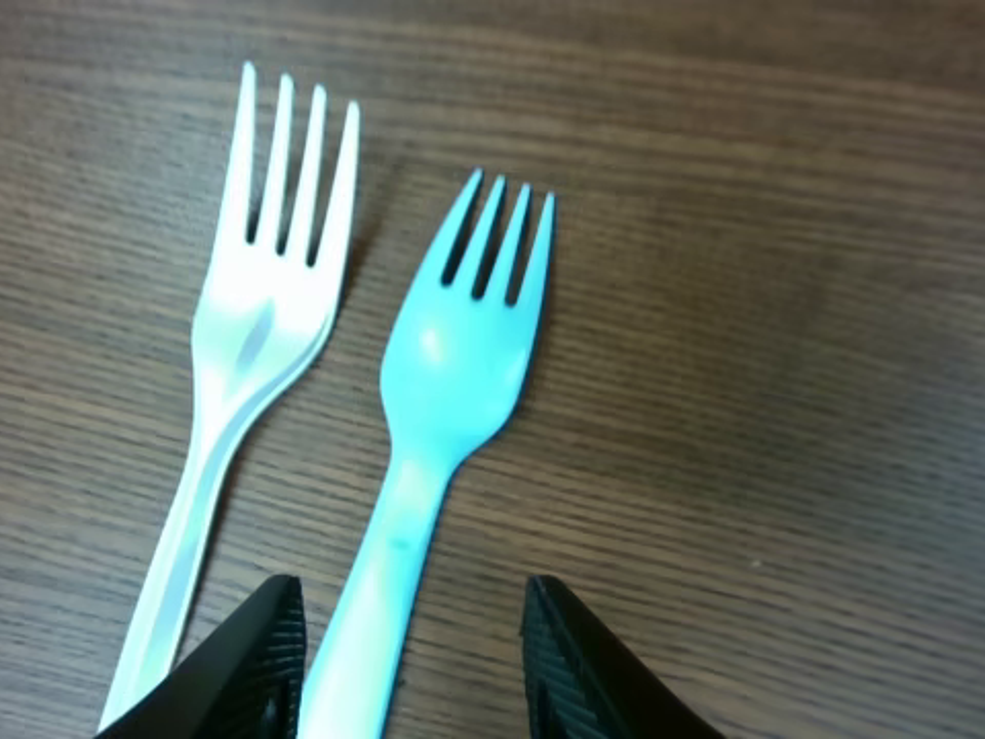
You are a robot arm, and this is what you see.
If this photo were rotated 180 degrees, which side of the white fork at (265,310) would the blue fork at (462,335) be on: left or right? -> left
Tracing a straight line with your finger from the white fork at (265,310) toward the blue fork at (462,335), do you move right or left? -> right
